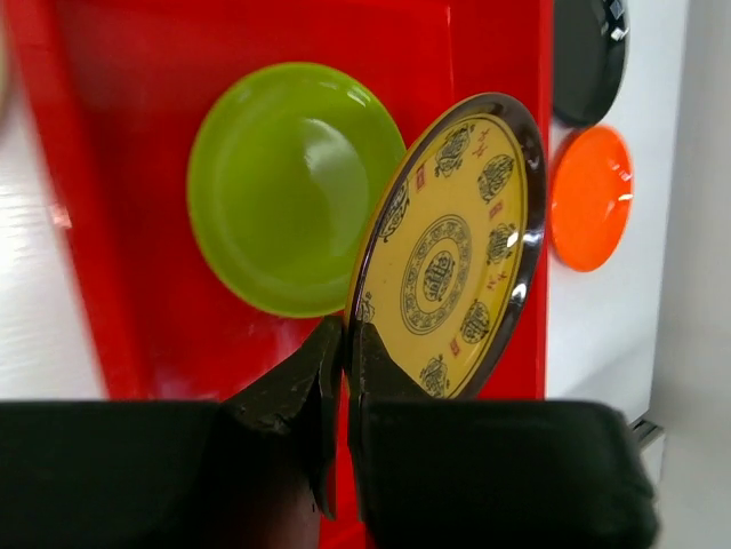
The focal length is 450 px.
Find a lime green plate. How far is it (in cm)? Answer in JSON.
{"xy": [284, 184], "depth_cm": 27.2}
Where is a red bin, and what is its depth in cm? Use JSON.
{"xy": [69, 206], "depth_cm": 16.1}
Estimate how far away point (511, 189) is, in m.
0.216
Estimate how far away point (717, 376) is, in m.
0.647
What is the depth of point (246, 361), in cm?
29.0
